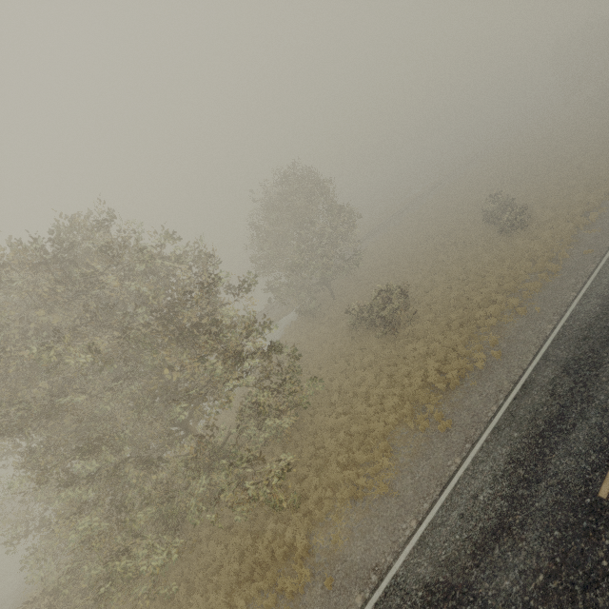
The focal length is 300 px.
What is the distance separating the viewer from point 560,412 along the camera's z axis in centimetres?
1148

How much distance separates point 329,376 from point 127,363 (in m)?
12.7

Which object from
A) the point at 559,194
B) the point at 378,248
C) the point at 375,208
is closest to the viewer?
the point at 559,194

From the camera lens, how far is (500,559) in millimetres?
8828

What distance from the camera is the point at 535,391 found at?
12.7 m

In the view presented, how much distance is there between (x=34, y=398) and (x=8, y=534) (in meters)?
10.1

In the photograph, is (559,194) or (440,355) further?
(559,194)

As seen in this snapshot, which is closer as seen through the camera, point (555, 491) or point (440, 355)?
point (555, 491)

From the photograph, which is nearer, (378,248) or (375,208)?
(378,248)

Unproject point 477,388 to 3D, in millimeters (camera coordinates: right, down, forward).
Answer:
(8229, 4012, 14508)

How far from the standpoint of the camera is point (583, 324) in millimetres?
14391

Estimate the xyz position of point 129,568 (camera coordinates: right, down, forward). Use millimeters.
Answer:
(-6303, 9532, 10992)

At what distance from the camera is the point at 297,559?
11828mm

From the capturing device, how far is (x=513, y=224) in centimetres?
2536

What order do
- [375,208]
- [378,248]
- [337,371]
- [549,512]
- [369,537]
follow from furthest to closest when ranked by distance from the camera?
[375,208] → [378,248] → [337,371] → [369,537] → [549,512]

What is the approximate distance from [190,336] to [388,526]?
1019 centimetres

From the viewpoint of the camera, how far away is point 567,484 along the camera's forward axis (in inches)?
375

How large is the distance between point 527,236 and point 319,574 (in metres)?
25.8

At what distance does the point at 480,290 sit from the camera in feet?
69.6

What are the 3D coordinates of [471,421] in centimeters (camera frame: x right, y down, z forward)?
(727, 507, 1325)
